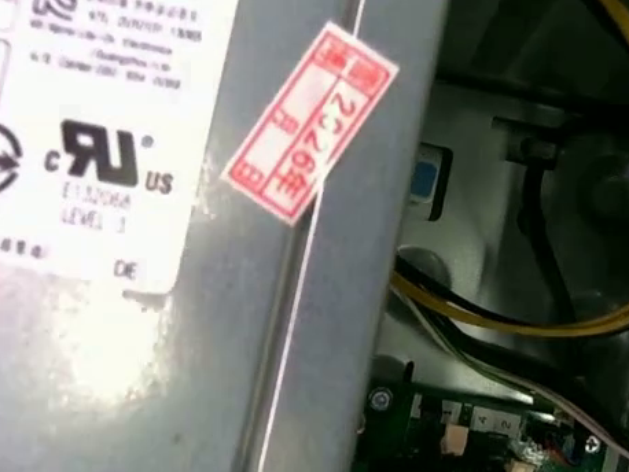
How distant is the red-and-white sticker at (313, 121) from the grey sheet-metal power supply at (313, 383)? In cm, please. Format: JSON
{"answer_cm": 2.0}
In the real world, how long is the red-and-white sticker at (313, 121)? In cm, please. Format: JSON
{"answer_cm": 1.5}
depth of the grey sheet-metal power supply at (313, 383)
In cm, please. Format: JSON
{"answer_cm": 4.2}
